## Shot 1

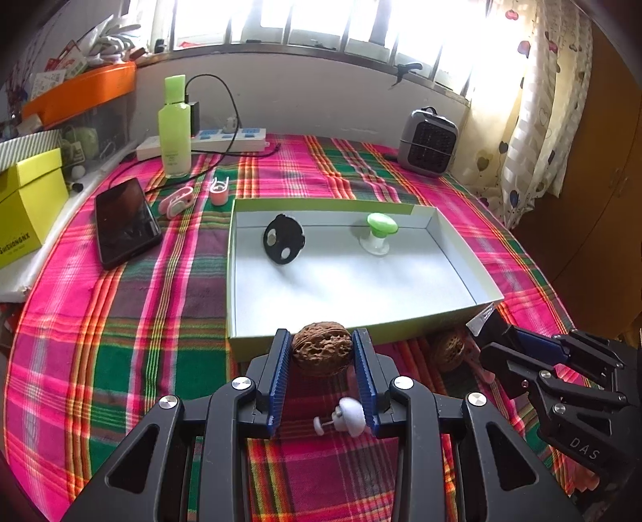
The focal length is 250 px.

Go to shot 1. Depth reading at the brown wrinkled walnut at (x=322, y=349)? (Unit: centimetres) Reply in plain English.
10.5 centimeters from the camera.
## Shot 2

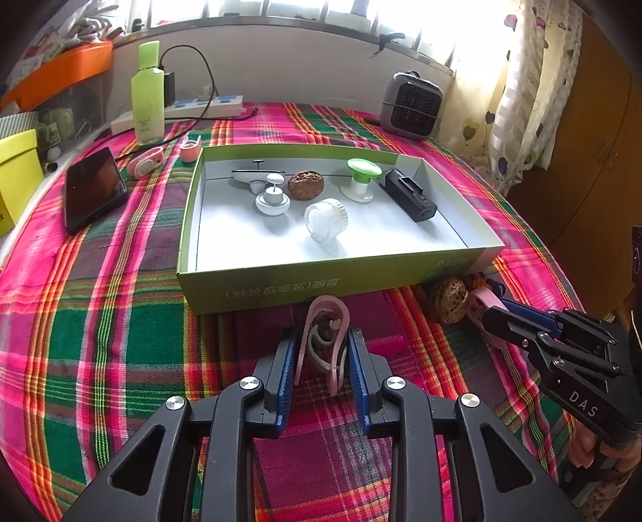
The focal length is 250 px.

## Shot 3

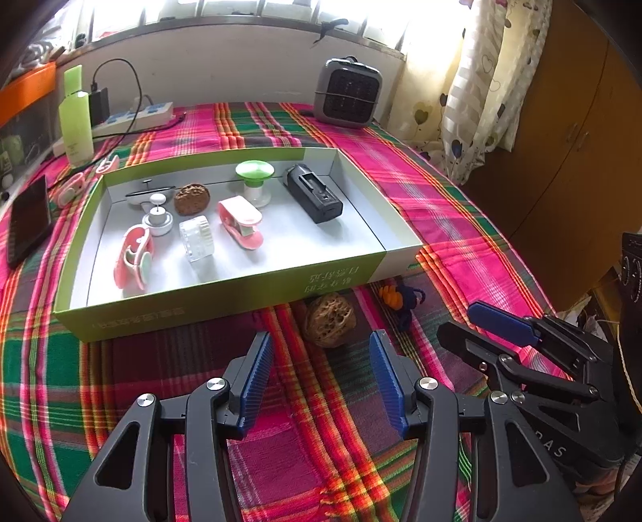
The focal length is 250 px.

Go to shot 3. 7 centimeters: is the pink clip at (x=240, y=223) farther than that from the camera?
Yes
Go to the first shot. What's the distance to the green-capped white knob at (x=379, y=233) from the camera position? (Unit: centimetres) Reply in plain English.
23.3 centimeters or so.
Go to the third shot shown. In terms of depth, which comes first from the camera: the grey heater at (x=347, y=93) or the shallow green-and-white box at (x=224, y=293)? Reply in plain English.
Should be the shallow green-and-white box.
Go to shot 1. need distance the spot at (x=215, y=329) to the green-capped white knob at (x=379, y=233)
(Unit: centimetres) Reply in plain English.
Straight line: 17.0 centimeters.
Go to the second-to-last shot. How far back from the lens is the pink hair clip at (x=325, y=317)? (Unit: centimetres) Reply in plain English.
Around 12.9 centimeters.
